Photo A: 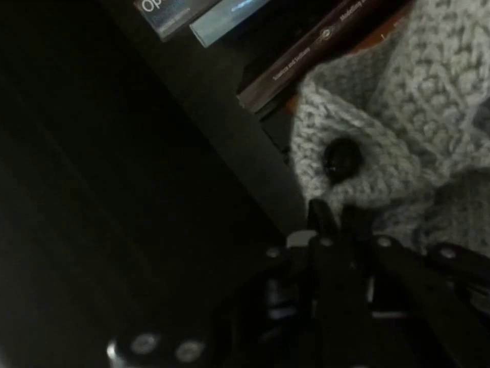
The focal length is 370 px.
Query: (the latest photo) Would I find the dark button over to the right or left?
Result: right
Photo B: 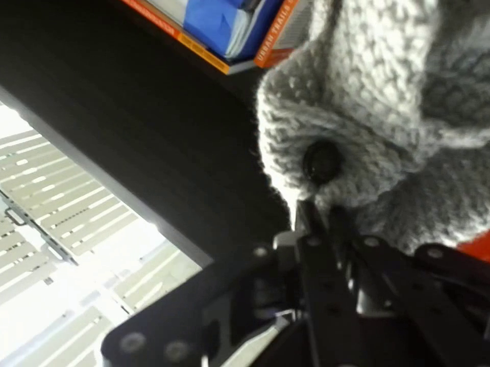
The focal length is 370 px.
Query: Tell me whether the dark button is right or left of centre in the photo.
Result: right
